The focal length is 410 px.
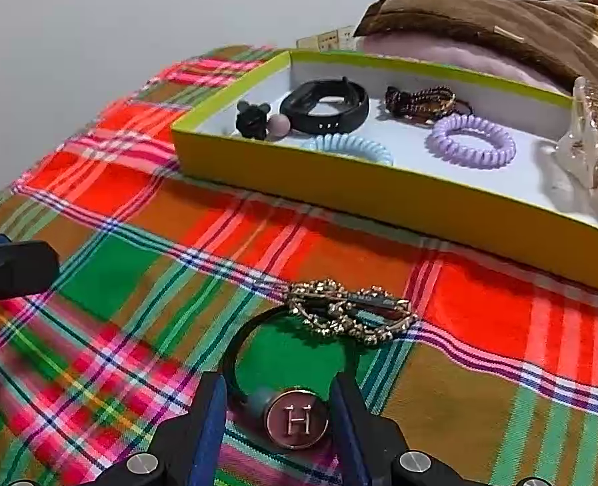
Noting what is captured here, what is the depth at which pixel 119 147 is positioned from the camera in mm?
277

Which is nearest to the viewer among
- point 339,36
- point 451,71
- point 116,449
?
point 116,449

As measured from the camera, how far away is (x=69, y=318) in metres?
0.168

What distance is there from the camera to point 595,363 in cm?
12.6

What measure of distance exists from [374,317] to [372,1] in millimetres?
1449

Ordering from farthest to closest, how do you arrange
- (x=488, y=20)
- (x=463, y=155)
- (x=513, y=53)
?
1. (x=488, y=20)
2. (x=513, y=53)
3. (x=463, y=155)

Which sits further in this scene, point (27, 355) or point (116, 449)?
point (27, 355)

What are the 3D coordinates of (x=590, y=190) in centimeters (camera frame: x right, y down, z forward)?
(17.4, -3.6, 19.9)

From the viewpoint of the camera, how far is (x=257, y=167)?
0.208m

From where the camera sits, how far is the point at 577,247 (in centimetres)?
14.5

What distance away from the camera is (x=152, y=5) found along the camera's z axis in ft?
2.661

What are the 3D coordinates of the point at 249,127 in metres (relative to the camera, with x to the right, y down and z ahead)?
(-0.029, -0.072, 0.244)

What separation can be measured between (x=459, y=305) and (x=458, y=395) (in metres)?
0.040

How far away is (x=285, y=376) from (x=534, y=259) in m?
0.119

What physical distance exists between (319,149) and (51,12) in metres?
0.805

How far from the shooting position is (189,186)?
23.1cm

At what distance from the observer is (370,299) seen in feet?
0.503

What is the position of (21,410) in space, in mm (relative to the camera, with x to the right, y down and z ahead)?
(-114, 66, 129)

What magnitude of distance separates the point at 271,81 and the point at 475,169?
169mm

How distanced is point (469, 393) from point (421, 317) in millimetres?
35

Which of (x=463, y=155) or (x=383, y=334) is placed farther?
(x=463, y=155)

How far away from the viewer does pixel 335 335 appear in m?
0.150
